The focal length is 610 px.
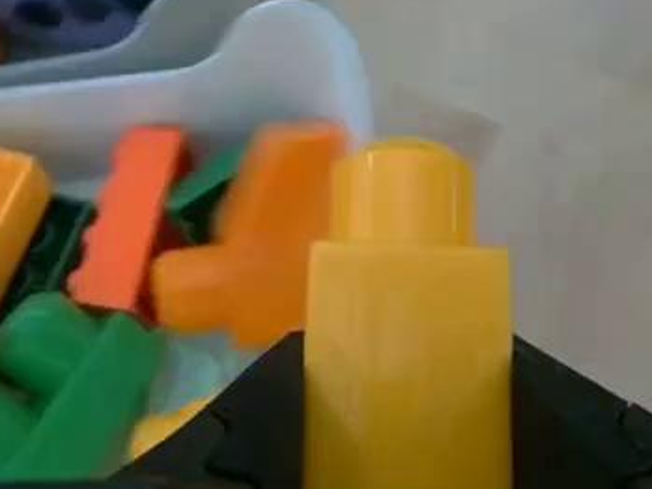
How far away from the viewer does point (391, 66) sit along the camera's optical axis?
0.256 m

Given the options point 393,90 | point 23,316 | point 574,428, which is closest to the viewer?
point 574,428

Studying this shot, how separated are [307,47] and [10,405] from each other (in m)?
0.125

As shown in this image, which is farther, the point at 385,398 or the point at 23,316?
the point at 23,316

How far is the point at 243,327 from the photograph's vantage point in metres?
0.172

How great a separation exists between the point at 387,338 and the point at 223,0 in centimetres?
14.0

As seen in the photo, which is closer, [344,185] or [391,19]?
[344,185]

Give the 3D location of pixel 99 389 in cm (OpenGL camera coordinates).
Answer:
(-6.0, -3.9, -16.2)

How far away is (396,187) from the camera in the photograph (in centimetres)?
9.2

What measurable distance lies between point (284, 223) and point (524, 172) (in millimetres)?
114

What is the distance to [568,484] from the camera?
0.071 meters

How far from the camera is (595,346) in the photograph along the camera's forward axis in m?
0.213

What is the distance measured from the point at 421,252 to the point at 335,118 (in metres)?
0.100

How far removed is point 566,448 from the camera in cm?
7.1

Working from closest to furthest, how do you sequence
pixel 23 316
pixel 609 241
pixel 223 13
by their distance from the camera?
pixel 23 316, pixel 223 13, pixel 609 241

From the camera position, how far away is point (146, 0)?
0.234 metres

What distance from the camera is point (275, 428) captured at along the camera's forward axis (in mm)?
71

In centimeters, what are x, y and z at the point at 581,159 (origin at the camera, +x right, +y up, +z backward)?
(10.2, 3.4, -24.0)

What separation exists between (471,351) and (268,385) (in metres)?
0.029

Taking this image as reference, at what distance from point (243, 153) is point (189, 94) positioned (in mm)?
27

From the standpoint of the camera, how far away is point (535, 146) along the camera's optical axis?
0.794 feet

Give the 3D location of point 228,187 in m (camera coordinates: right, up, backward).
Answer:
(-0.030, 0.018, -0.189)

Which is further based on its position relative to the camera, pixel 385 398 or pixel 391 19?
pixel 391 19
